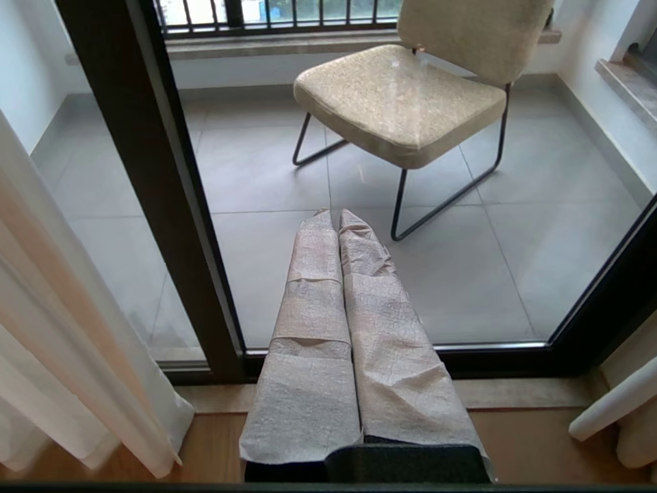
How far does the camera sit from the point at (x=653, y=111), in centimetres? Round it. roughly 129 cm
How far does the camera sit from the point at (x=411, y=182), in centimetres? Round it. roughly 152 cm
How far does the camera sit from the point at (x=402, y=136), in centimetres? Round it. roughly 118 cm
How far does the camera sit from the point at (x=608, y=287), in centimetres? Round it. roughly 92 cm
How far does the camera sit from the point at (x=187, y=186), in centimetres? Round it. roughly 68 cm
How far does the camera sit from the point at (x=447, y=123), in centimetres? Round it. roughly 120 cm
